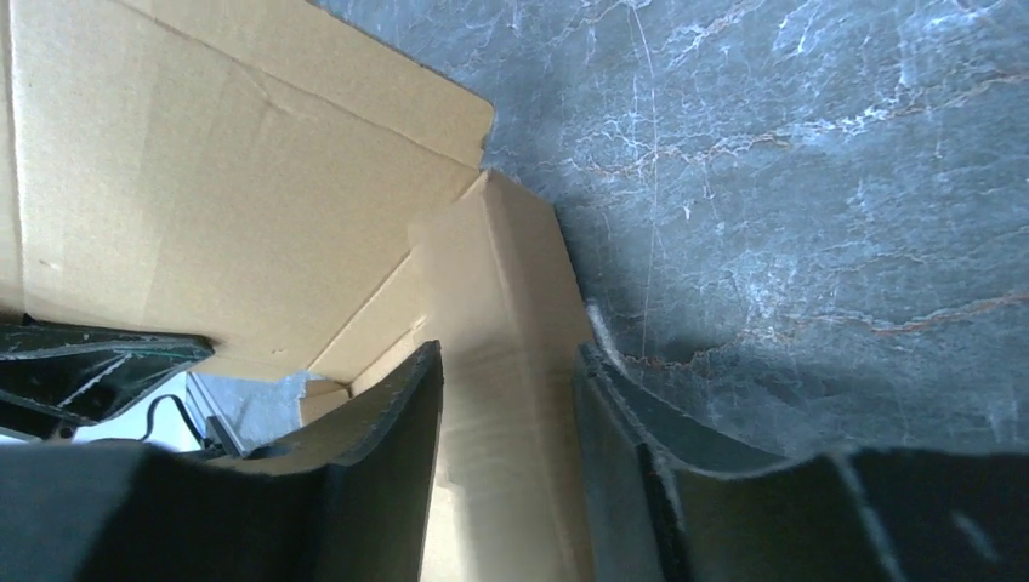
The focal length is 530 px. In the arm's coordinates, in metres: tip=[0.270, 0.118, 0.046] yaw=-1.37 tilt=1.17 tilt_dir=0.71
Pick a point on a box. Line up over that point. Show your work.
Box: at (233, 146)
Spot straight below the gripper: (506, 351)
Offset right in the image ~ -0.057 m
Offset up in the image ~ 0.062 m
Image right, in the arm's axes = (cos(yaw), sin(yaw)) = (cos(-1.37), sin(-1.37)) = (0.199, -0.980)
Image up, in the arm's axes = (-sin(yaw), cos(yaw)) = (0.980, 0.199)
Move = offset right * image right + offset up * image up = -0.057 * (0.199, -0.980) + 0.062 * (0.980, 0.199) = (0.049, 0.068) m
Goal = tip + move = (0.270, 0.118) + (0.049, 0.068) = (0.319, 0.186) m
Length of the move = sqrt(0.049**2 + 0.068**2) = 0.084 m
Lined up to begin with (within 0.02 m)? 0.084 >= 0.02, so no
